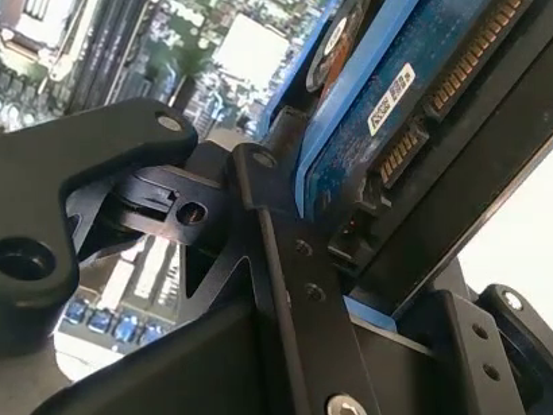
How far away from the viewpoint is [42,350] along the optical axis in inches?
2.82

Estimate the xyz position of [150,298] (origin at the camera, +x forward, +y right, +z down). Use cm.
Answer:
(44.5, -10.1, 7.3)

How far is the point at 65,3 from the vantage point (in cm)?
40.4

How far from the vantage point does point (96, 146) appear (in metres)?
0.093

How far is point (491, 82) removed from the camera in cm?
9.0

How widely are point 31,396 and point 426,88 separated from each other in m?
0.080

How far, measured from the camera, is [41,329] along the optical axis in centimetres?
6.8

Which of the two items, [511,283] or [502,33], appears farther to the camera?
[511,283]

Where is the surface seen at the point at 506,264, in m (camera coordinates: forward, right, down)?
(0.556, 0.245, 0.061)

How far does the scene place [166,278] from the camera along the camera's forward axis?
0.470m

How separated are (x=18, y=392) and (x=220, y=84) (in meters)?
0.388

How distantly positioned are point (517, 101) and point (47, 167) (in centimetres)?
7.7

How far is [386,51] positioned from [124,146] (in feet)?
0.201

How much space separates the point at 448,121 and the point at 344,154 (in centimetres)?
2.9

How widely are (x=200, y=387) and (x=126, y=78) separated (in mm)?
403

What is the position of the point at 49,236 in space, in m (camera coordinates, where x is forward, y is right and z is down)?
(0.073, -0.030, 0.004)

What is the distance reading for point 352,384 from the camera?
0.072 m

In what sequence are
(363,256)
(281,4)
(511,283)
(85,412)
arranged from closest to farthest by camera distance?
(85,412), (363,256), (281,4), (511,283)

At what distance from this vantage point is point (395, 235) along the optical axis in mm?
107

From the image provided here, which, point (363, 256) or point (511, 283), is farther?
point (511, 283)

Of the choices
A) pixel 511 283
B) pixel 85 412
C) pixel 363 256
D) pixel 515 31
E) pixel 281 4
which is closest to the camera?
pixel 85 412

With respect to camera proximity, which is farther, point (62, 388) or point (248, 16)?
point (248, 16)

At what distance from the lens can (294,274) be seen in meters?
0.086
